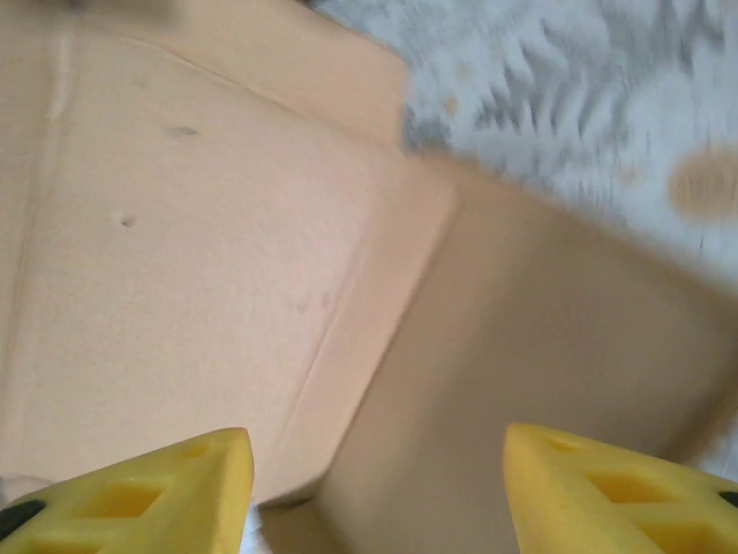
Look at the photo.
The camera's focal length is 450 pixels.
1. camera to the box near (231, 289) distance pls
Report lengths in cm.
It's roughly 25.6 cm from the lens.
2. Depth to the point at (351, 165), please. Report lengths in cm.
Maybe 24.4 cm.
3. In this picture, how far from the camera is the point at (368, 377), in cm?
30.7 cm.
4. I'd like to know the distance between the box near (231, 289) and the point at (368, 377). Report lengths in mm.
About 112 mm, straight-line.
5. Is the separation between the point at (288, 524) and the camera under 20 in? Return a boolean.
true
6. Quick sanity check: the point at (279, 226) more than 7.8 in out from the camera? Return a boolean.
true
